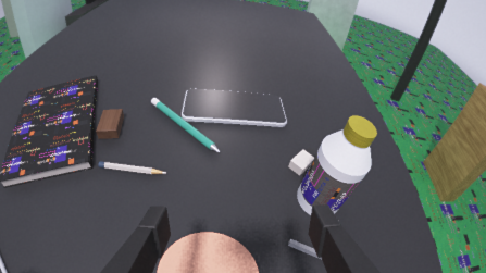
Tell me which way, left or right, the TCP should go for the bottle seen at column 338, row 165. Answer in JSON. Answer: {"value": "right"}
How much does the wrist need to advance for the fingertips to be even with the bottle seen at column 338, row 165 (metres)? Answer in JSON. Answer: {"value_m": 0.087}
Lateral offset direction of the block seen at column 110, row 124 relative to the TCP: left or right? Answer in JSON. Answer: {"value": "left"}
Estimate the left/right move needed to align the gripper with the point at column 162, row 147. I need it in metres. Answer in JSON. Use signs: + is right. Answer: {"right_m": -0.101}
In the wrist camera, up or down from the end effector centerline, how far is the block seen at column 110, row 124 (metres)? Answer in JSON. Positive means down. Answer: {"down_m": -0.022}
